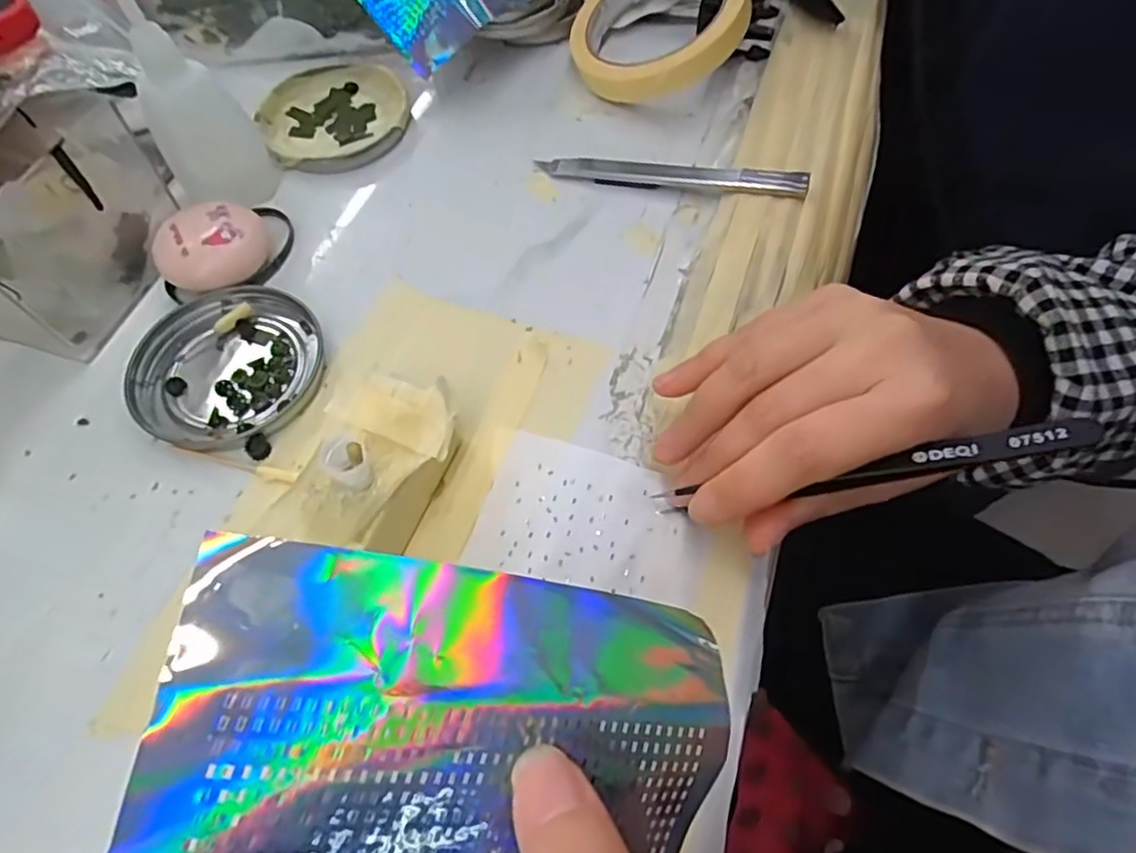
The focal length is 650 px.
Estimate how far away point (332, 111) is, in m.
0.351
